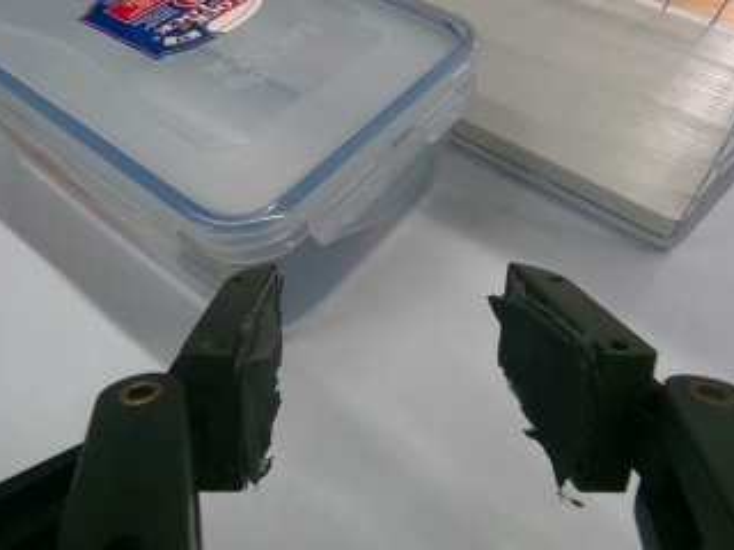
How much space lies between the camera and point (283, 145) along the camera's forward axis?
0.459ft

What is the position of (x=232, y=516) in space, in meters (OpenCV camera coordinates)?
(-0.040, 0.071, 0.145)

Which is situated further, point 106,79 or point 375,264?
point 375,264

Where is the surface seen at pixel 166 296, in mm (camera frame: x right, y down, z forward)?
(-76, 8, 187)

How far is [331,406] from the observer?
16.5 centimetres

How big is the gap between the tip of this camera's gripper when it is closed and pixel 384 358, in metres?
0.067

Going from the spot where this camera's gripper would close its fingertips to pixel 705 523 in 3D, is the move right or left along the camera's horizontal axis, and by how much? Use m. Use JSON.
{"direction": "right", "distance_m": 0.031}

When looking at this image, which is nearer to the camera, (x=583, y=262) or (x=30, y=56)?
(x=30, y=56)

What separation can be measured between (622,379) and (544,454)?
0.097m

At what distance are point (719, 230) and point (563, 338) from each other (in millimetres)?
177

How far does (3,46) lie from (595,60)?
0.256 m

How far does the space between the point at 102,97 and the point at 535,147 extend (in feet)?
0.548

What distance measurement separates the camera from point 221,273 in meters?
0.134

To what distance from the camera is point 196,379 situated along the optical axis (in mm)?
70

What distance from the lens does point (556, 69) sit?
0.814ft

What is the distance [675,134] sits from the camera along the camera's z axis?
224mm

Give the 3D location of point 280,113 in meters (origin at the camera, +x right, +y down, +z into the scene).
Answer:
(-0.026, -0.048, 0.147)

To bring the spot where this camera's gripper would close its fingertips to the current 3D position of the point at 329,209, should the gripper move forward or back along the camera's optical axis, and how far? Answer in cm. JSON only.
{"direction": "forward", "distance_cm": 2.3}

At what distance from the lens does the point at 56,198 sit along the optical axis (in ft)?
0.697

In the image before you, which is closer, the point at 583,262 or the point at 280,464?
the point at 280,464

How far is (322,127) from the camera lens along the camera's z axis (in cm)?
14.5

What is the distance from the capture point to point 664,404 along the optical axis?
68 mm

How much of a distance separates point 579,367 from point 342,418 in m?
0.101

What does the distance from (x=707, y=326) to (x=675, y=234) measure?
37 millimetres

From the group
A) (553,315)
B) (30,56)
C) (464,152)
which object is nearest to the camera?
(553,315)

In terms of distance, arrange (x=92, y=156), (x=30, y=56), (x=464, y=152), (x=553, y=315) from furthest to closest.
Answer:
(x=464, y=152), (x=30, y=56), (x=92, y=156), (x=553, y=315)

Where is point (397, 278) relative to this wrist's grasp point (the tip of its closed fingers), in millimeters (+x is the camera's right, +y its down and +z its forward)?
(7, -5, 82)
